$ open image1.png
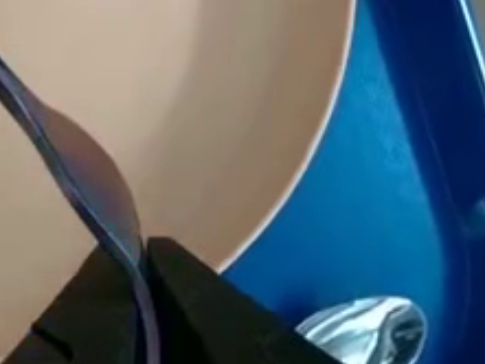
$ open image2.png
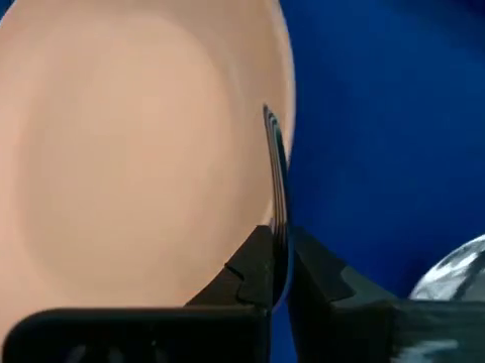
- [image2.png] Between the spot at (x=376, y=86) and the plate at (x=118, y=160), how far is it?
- Looks like 5.8 inches.
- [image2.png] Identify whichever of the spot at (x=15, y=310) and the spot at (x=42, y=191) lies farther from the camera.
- The spot at (x=42, y=191) is further away.
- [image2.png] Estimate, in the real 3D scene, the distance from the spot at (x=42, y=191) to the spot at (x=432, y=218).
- Approximately 9.0 inches.
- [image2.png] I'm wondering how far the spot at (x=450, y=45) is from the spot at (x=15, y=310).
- Just about 10.1 inches.
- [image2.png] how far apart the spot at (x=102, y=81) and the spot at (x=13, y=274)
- Around 5.3 inches.
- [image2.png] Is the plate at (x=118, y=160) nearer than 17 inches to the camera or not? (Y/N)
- Y
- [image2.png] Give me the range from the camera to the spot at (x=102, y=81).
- Somewhere near 8.3 inches.
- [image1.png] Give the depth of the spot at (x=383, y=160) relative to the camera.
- Close to 12.0 inches.
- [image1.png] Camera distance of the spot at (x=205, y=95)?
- Close to 9.5 inches.
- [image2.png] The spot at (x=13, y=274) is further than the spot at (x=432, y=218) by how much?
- by 2.9 inches
